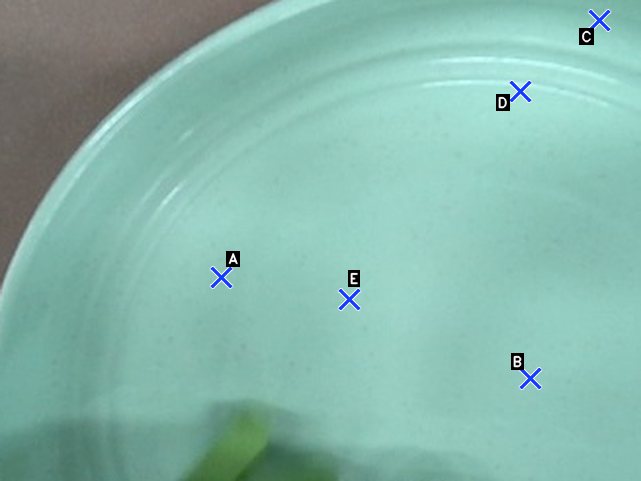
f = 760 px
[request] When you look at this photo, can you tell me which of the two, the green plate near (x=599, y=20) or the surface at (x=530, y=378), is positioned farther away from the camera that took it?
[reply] surface at (x=530, y=378)
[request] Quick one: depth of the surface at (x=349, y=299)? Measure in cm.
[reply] 16.2
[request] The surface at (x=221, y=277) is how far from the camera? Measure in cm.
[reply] 16.1
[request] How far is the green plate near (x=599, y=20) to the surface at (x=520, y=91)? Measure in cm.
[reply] 2.0
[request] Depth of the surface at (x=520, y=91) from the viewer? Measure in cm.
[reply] 14.8
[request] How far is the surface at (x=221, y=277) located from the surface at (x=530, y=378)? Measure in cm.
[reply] 7.1
